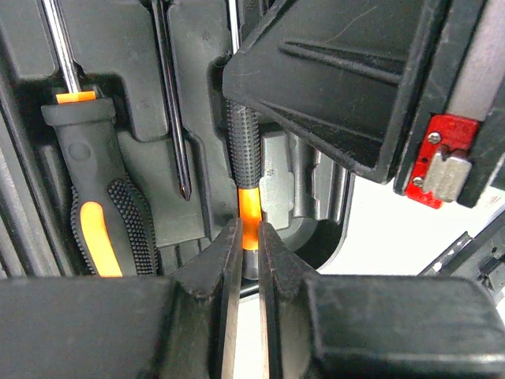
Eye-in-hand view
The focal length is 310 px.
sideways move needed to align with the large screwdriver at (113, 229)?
Left by 54 mm.

